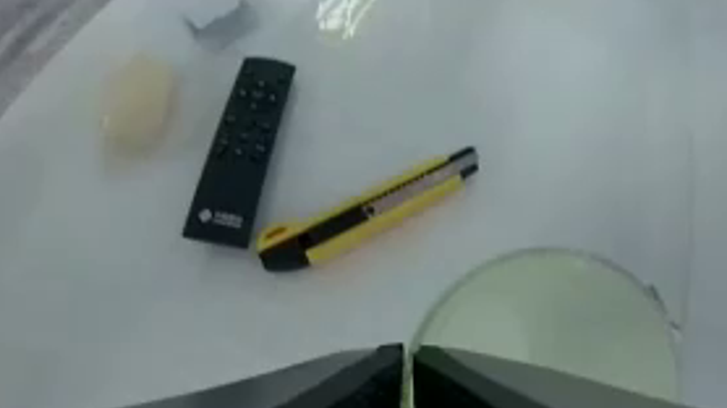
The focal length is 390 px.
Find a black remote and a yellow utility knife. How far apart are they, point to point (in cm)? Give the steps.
Black remote: pixel (239, 150), depth ≈ 26.1 cm
Yellow utility knife: pixel (364, 207), depth ≈ 25.5 cm
Offset across the image ≈ 9.6 cm
Depth offset = 26.1 - 25.5 = 0.6 cm
Distance = √(offset across the image² + depth offset²) = √(9.6² + 0.6²) = 9.6 cm
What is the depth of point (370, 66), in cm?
33.3
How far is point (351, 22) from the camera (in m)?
0.354
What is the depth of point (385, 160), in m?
0.294
